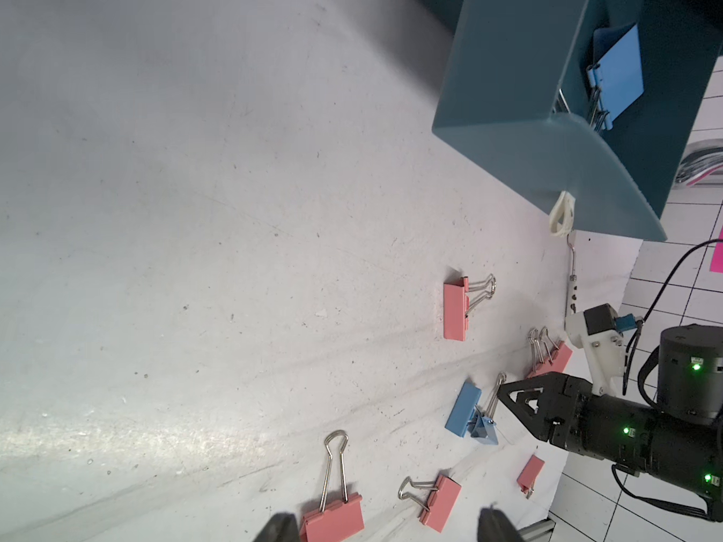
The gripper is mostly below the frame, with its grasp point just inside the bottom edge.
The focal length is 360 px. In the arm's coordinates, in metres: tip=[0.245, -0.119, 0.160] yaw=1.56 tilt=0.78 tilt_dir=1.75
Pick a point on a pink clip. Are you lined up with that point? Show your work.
Pink clip: pixel (332, 524)
Spot straight below the gripper: (191, 354)
Error right in the image ≈ 0.072 m
Error up in the image ≈ -0.151 m
Image right, in the arm's axes = (cos(yaw), sin(yaw)) = (cos(1.56), sin(1.56)) = (0.011, 1.000)
Image up, in the arm's axes = (-sin(yaw), cos(yaw)) = (-1.000, 0.011)
Move = error right * image right + error up * image up = 0.072 * (0.011, 1.000) + (-0.151) * (-1.000, 0.011) = (0.152, 0.070) m
New position = tip + move = (0.245, -0.119) + (0.152, 0.070) = (0.397, -0.049) m
Length of the move = sqrt(0.152^2 + 0.070^2) = 0.167 m
Lined up (within 0.02 m)? 0.167 >= 0.02, so no
